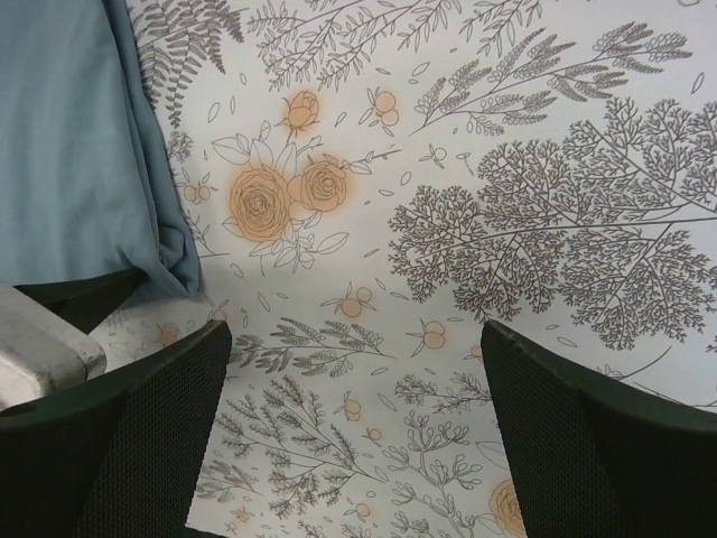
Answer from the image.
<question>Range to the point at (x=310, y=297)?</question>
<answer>Maybe 249mm.</answer>
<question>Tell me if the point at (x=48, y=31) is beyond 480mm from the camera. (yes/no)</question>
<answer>No</answer>
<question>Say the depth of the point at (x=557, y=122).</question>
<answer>I'd estimate 188mm.</answer>
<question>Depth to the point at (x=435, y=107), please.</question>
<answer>I'd estimate 204mm.</answer>
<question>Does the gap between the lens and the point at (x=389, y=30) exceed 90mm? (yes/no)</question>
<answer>Yes</answer>
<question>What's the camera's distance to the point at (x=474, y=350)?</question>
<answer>It's roughly 222mm from the lens.</answer>
